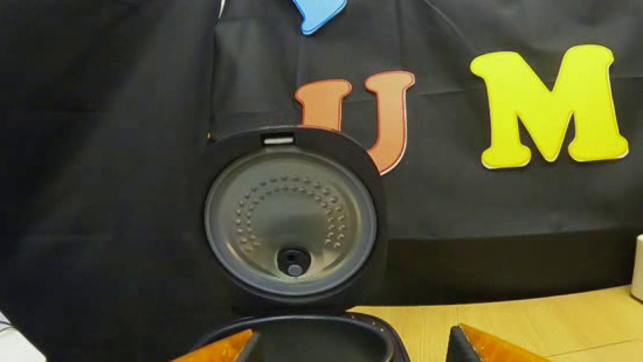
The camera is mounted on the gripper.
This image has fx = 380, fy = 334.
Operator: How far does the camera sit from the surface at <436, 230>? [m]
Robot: 0.760
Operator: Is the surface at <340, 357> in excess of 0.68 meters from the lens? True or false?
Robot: False
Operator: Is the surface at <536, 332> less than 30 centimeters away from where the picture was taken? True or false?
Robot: False
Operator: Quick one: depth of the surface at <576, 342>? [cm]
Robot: 44.1
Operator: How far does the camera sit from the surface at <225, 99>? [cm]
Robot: 102.1
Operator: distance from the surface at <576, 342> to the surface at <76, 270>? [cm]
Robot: 104.7
